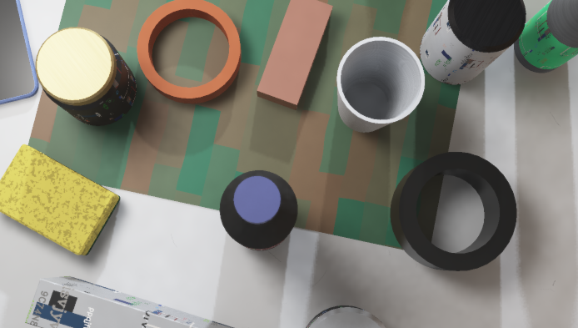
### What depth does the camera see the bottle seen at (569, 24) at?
approx. 622 mm

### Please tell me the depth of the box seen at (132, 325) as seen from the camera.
approx. 600 mm

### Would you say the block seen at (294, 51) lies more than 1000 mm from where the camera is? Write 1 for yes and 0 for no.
0

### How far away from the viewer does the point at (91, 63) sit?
approx. 618 mm

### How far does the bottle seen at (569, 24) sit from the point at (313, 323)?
approx. 339 mm

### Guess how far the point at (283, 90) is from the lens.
approx. 695 mm

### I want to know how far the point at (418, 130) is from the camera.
approx. 719 mm

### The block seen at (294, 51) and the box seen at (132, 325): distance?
approx. 289 mm

